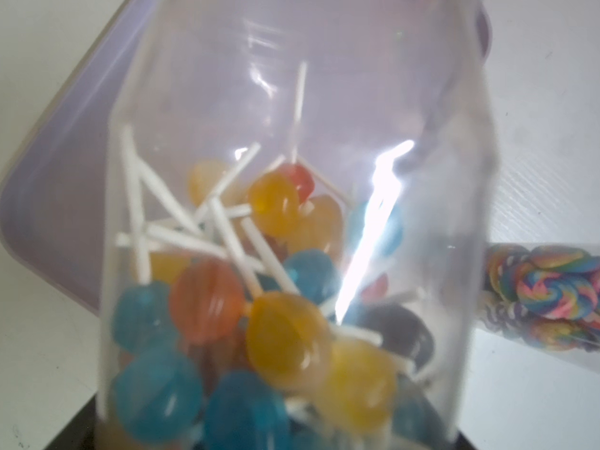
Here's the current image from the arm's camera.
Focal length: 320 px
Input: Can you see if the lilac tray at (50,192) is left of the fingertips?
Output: yes
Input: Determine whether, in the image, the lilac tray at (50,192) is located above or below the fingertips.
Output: The lilac tray at (50,192) appears above the fingertips in the image.
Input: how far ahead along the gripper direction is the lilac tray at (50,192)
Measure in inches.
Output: Something like 5.0 in.
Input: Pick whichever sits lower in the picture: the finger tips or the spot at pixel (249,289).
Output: In the picture, the finger tips appear lower than the spot at pixel (249,289).
